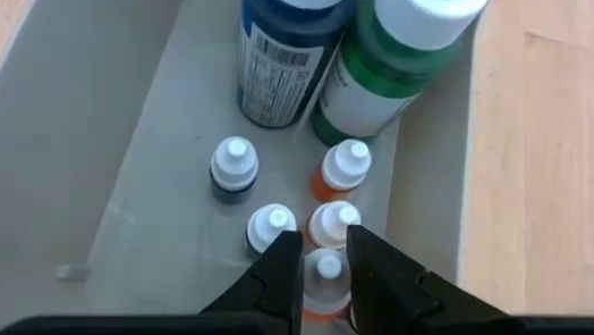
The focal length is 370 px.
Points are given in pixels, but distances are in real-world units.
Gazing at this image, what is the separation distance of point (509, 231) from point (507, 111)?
68mm

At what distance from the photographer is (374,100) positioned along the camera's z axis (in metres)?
0.133

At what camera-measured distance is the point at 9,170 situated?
0.096 m

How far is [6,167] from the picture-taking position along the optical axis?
94 millimetres

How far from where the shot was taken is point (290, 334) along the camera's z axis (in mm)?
61

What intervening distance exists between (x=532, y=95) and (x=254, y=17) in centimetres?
18.0

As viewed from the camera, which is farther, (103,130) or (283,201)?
(283,201)

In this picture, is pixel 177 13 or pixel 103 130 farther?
pixel 177 13

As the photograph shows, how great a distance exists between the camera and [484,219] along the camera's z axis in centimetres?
18.6

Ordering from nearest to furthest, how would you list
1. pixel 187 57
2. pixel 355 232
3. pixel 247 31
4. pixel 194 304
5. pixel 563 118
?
pixel 355 232, pixel 247 31, pixel 194 304, pixel 187 57, pixel 563 118

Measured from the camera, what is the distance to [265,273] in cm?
7.4

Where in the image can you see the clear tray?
(94,141)

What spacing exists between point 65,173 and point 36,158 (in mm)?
16

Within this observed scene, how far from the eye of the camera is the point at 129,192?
158mm

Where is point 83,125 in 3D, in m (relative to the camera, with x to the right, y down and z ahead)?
(-0.075, -0.015, 0.126)

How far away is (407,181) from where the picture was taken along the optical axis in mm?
164

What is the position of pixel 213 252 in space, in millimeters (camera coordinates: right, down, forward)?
(-36, 37, 157)

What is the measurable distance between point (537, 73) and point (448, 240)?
15.8 centimetres
